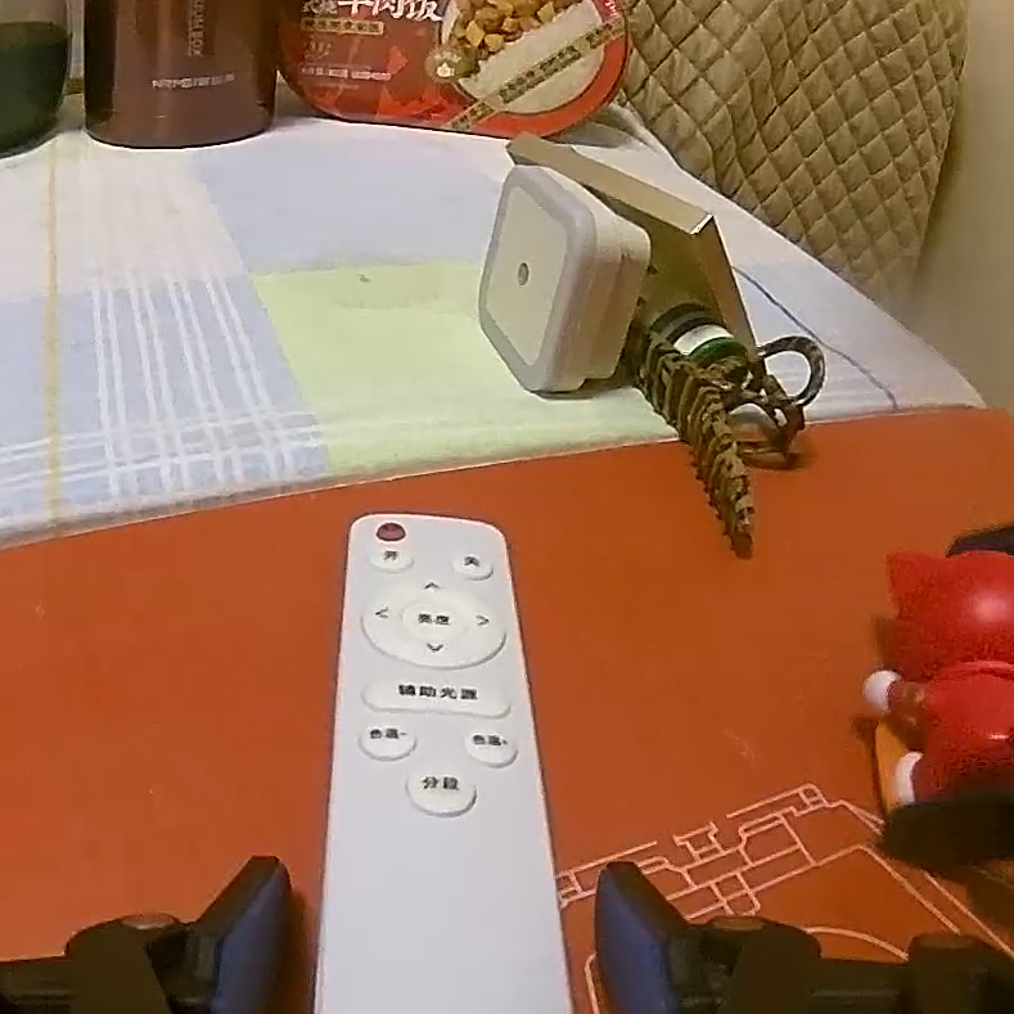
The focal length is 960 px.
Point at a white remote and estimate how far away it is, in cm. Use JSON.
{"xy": [441, 947], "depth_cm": 14.5}
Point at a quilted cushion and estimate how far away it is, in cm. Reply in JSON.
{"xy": [797, 61], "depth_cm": 62.4}
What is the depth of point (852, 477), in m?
0.298
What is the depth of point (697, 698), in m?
0.218
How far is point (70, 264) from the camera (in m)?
0.340
